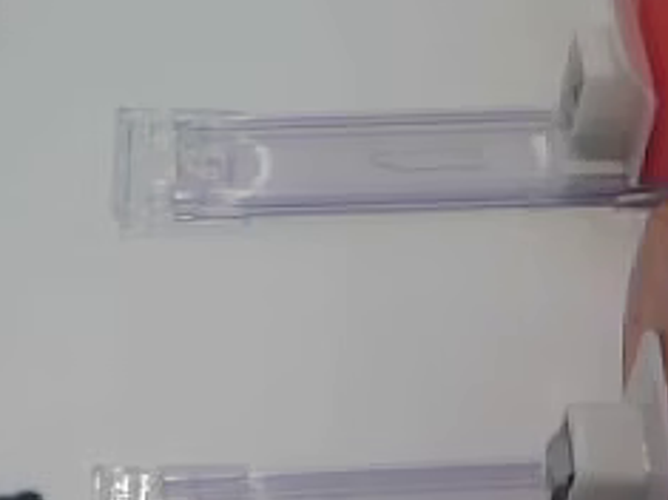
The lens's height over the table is 31.5 centimeters.
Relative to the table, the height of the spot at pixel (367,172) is 0.0 centimeters.
